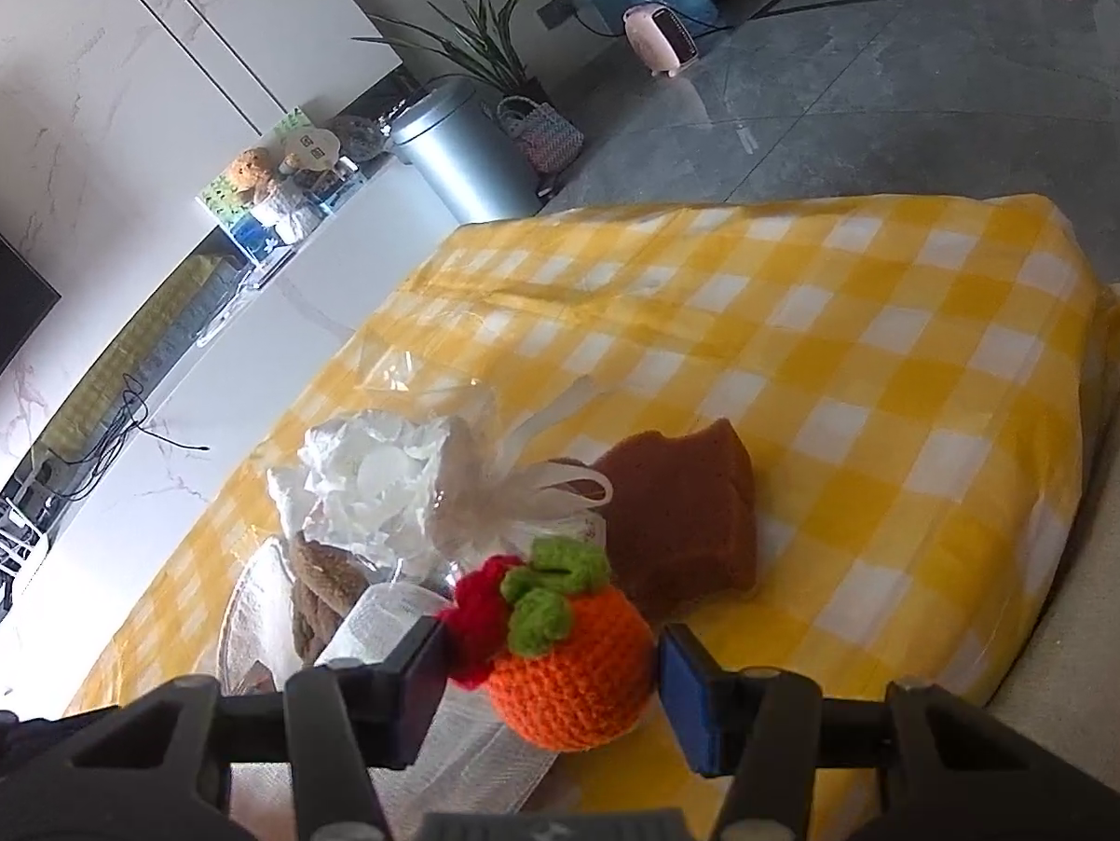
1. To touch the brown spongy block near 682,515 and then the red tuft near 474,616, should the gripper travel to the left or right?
left
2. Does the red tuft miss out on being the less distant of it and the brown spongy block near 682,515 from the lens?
no
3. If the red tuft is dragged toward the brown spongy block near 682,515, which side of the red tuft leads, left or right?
right
